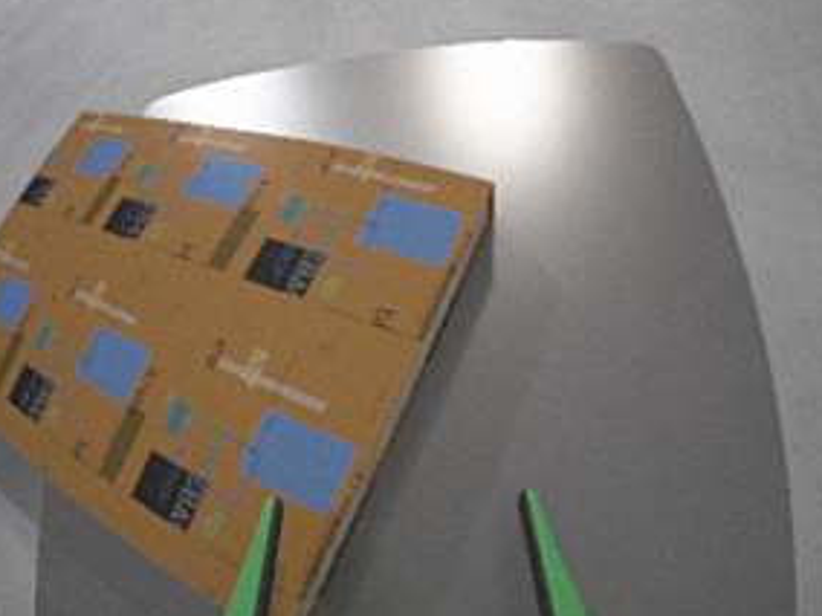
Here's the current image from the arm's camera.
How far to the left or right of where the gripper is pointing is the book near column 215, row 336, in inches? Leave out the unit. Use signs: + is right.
-2.4

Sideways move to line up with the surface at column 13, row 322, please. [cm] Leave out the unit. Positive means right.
-16.8

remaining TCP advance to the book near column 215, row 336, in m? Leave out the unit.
0.054

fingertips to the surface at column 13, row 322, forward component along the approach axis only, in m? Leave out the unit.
0.079

